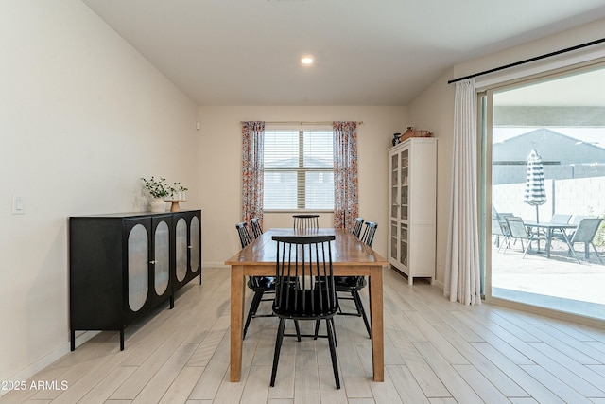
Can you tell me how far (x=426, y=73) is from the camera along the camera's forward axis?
394cm

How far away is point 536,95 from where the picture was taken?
3186 mm

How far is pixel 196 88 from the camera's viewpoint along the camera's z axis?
4422 mm

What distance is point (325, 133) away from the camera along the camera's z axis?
527cm

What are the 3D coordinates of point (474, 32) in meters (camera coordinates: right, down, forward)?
(1.67, -1.65, 2.96)

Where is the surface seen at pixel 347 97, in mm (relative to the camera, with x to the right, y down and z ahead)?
(712, -1650, 4816)

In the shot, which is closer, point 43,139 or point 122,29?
point 43,139

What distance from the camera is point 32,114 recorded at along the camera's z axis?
2039mm

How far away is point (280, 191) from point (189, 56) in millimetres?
2509

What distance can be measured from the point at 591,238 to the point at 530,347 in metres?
1.35

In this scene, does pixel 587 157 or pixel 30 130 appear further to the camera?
pixel 587 157

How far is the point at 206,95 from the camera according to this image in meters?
4.70

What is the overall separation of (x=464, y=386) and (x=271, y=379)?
120 cm

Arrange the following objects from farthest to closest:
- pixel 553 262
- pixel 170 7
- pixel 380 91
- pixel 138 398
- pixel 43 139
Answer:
pixel 380 91, pixel 553 262, pixel 170 7, pixel 43 139, pixel 138 398

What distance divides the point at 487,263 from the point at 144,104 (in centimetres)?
435

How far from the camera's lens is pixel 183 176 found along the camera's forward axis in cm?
467

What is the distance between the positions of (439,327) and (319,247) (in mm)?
1341

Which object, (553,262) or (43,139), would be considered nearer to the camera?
(43,139)

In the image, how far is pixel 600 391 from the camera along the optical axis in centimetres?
185

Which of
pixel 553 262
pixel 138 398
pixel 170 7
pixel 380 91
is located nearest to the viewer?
pixel 138 398

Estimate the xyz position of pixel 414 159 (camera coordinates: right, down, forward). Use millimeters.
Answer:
(1552, -590, 4207)

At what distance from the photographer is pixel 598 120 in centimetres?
285

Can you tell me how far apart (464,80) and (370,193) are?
7.28ft
